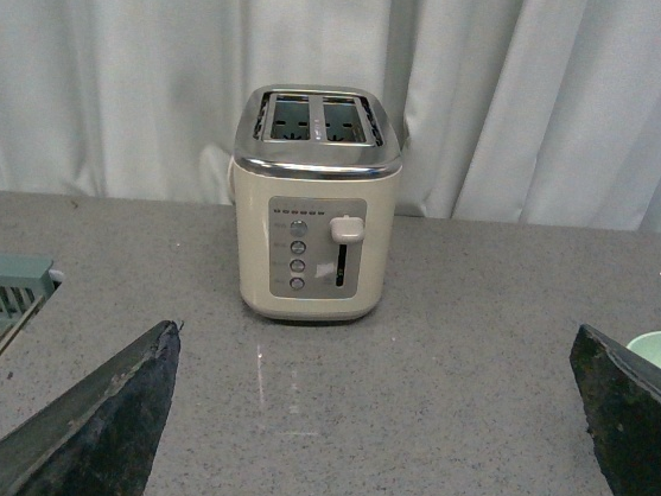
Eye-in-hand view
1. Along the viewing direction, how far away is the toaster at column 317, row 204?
40.1 cm.
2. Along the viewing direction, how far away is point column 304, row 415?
39.9 cm.
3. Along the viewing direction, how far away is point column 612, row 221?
71.0 cm.
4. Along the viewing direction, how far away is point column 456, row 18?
54.8 cm.
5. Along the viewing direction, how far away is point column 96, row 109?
64.7 cm.
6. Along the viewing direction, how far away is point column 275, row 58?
60.1 cm.
